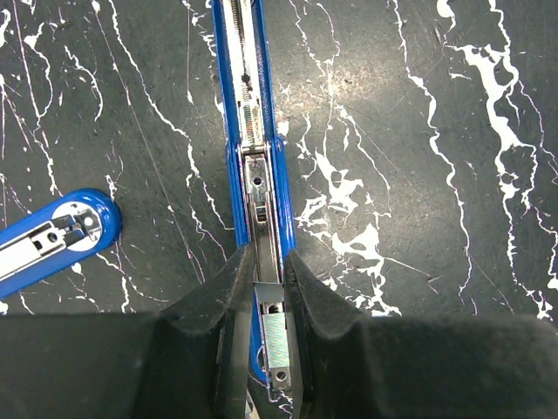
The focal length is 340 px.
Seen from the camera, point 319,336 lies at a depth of 42 mm.
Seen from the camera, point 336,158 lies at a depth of 194 mm.
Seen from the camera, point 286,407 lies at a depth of 225 mm.
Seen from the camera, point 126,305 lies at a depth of 210 mm.
